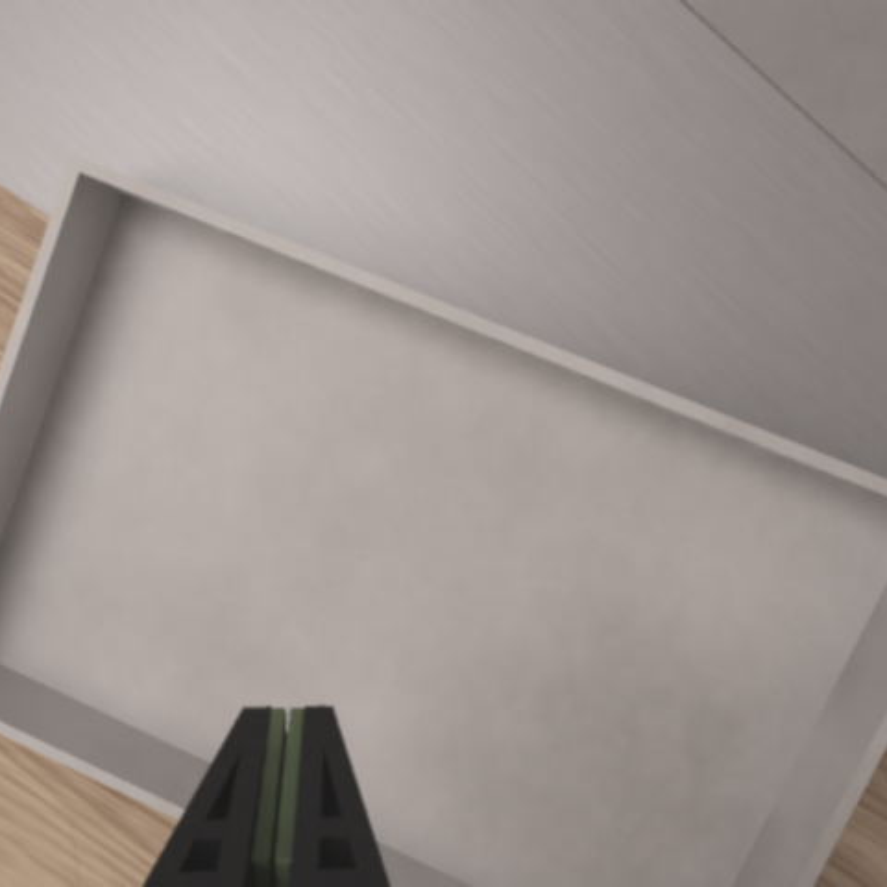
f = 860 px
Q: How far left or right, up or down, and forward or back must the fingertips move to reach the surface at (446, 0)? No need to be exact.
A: Right: 4 cm, up: 13 cm, forward: 18 cm
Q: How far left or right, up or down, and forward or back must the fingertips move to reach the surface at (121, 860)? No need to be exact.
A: Left: 7 cm, down: 15 cm, forward: 13 cm
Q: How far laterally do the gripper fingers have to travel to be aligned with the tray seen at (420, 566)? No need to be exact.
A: Right: 3 cm
